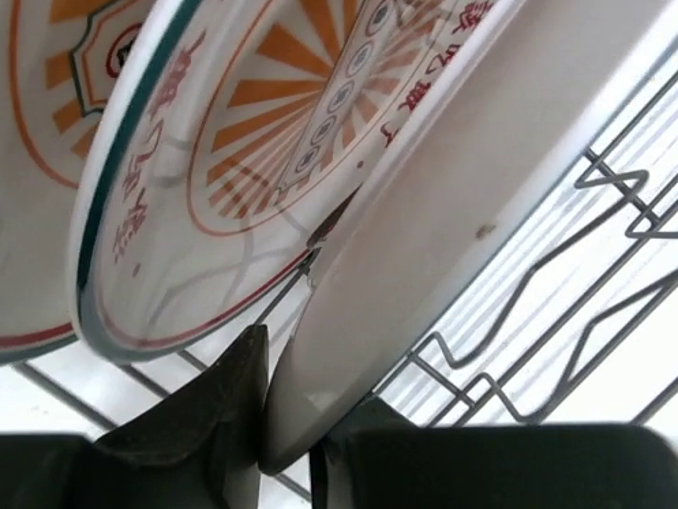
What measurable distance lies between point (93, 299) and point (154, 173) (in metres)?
0.03

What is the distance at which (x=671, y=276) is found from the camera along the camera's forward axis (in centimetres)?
26.4

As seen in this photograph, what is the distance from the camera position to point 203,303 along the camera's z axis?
0.16 meters

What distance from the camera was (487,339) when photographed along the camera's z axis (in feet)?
0.85

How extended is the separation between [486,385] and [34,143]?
0.750 feet

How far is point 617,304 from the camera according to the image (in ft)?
0.87

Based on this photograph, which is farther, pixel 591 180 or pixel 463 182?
pixel 591 180

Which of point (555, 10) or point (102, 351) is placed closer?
point (555, 10)

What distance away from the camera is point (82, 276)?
0.265 feet

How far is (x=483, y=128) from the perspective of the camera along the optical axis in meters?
0.07

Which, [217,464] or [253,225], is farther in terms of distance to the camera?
[253,225]

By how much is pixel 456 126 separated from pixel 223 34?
1.64 inches

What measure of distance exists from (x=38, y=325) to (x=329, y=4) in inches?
3.81

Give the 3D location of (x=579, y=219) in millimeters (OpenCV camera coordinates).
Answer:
(110, -16, 253)

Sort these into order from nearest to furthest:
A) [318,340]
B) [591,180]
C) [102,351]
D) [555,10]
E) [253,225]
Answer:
[555,10], [318,340], [102,351], [253,225], [591,180]

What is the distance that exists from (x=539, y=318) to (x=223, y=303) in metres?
0.16

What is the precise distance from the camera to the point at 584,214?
0.829 feet

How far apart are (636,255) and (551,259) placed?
0.04m

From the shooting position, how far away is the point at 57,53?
8.7cm

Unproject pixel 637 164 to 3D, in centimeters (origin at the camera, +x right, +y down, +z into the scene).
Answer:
(13.5, -4.0, 25.1)

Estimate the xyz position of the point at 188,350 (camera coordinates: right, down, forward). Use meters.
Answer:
(-0.069, 0.044, 0.240)

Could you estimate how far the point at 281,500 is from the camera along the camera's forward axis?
264 mm

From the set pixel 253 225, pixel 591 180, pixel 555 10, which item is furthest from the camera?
pixel 591 180
